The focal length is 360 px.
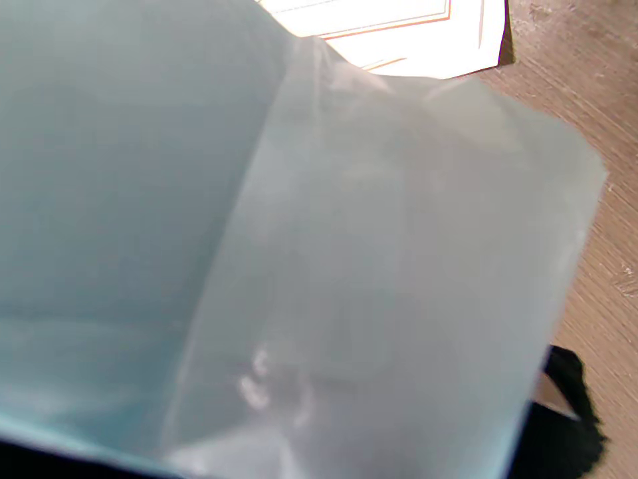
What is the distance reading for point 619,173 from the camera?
147 millimetres

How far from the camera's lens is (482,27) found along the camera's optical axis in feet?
0.544

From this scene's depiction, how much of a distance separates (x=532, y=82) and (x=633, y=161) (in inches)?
1.93

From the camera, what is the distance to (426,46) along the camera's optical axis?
0.190 m

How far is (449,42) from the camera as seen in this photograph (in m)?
0.180

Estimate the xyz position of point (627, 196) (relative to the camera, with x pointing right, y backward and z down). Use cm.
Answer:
(12.0, -14.8, -1.7)

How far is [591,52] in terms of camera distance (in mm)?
140

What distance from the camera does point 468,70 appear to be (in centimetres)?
17.9

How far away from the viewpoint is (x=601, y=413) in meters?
0.193

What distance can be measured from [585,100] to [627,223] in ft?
0.169

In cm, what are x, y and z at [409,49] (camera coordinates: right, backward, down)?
(4.7, -19.9, -10.0)

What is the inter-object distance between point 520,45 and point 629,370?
0.506 feet

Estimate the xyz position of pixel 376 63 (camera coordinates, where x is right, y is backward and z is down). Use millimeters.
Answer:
(33, -219, -103)

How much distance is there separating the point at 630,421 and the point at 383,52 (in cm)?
23.0

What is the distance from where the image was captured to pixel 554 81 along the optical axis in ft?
0.501

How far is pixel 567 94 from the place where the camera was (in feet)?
0.495
